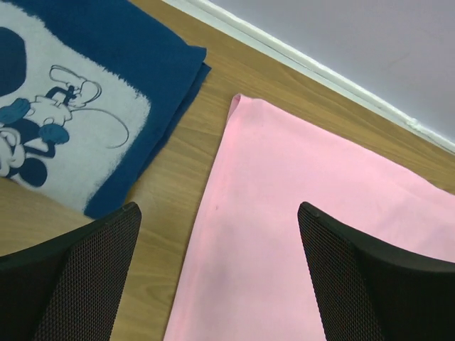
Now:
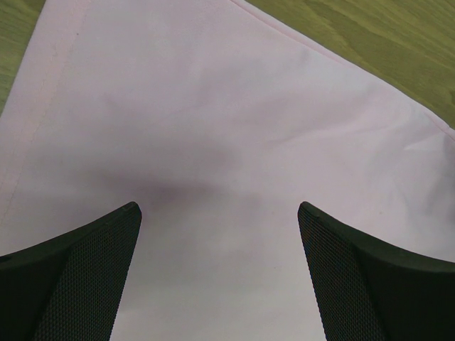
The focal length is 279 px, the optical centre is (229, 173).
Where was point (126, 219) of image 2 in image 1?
on the gripper
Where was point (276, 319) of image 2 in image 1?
out of view
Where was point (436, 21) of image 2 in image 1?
hidden
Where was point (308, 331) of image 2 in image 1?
out of view
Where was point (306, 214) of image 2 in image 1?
on the gripper
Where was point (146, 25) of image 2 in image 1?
hidden
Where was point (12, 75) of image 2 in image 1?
hidden
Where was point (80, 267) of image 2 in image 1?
on the gripper
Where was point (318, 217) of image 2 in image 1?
on the gripper
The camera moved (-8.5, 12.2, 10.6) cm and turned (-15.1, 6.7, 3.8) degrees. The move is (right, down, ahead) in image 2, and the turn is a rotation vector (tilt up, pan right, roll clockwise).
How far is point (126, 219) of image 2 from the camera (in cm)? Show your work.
Match in image 1: it moves with the camera, so can't triangulate
Depth ≈ 12.9 cm
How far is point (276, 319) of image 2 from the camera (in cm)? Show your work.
Match in image 1: out of view, so can't triangulate
Depth ≈ 22.4 cm
